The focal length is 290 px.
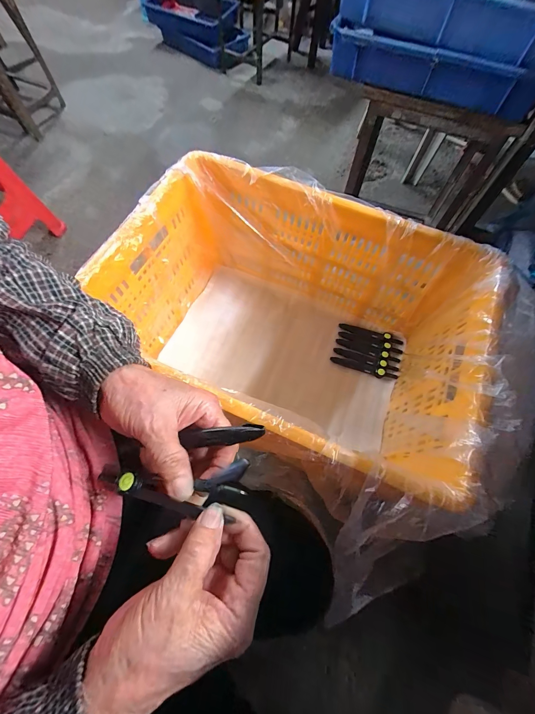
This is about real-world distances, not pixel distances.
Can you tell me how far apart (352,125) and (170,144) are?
82.9 centimetres

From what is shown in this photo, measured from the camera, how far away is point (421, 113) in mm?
642

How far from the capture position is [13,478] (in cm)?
18.6

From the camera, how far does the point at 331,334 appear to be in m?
0.614

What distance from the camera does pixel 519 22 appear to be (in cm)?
51.8

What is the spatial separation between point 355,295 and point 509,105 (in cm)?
47.6

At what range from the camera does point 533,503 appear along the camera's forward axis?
42.2 cm

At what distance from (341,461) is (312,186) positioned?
0.389 meters

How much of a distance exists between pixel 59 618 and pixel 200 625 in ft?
0.410

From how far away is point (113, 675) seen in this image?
0.151 meters

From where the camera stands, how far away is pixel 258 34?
172.5 cm

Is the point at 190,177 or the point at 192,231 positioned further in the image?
the point at 192,231

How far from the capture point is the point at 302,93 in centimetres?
153.6

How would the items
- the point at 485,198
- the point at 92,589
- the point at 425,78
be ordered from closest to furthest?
the point at 92,589
the point at 425,78
the point at 485,198

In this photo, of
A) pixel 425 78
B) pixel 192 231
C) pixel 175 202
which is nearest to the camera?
pixel 175 202

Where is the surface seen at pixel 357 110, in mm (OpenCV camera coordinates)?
(397, -1082, 1291)

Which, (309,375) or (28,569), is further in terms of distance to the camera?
(309,375)

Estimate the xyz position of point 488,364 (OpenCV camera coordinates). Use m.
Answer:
(0.244, 0.008, 0.325)

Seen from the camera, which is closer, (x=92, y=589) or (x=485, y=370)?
(x=92, y=589)

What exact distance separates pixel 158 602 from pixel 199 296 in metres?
0.563

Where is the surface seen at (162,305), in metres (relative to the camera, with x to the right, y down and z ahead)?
(-0.187, -0.092, 0.524)

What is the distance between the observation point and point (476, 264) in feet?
1.359

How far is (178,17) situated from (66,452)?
2.778 meters
